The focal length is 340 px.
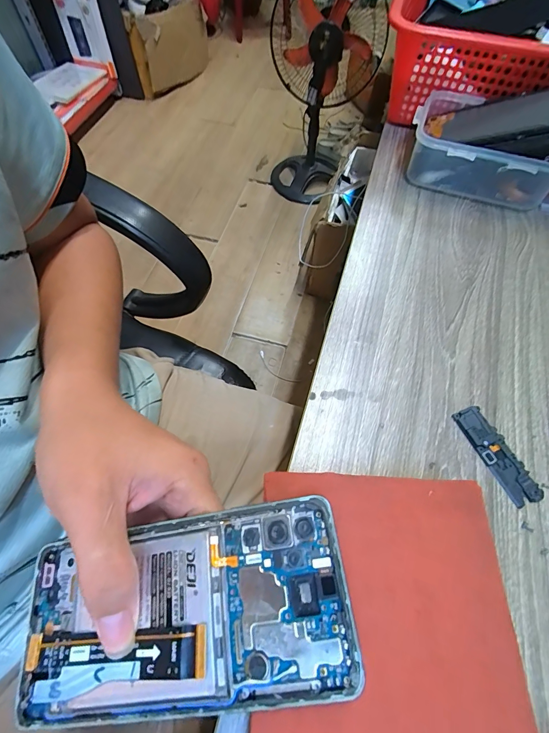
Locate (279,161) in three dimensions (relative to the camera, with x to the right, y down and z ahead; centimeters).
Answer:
(2.4, -93.4, 154.8)

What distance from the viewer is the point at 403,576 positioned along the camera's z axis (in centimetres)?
16.4

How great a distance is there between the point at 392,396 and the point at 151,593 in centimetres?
18.7

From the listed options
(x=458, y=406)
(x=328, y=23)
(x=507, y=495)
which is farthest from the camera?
(x=328, y=23)

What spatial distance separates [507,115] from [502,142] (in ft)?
0.11

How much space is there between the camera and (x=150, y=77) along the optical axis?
1.68 metres

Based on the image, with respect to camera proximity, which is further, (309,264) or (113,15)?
(113,15)

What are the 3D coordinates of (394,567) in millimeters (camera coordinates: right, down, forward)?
(58, 96, 165)

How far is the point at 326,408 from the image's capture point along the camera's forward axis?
245 millimetres

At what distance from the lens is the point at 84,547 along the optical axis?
0.15 m

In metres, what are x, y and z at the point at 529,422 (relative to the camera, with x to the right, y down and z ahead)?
(0.178, 0.038, 0.238)

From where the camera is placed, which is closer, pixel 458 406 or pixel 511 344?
pixel 458 406

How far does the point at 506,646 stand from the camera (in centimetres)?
15.1

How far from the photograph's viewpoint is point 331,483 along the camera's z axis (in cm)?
17.9

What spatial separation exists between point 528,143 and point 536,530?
30.3cm

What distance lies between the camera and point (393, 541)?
0.558 feet

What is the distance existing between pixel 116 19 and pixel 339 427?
7.120ft

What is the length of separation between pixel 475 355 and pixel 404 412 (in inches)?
3.06

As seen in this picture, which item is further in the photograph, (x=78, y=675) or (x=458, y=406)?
(x=458, y=406)

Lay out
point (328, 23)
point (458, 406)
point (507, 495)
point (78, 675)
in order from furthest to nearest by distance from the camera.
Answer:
point (328, 23) → point (458, 406) → point (507, 495) → point (78, 675)

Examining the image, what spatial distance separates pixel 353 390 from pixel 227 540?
135 mm

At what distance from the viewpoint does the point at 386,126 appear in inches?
15.43

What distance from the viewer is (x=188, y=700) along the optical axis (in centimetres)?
14.2
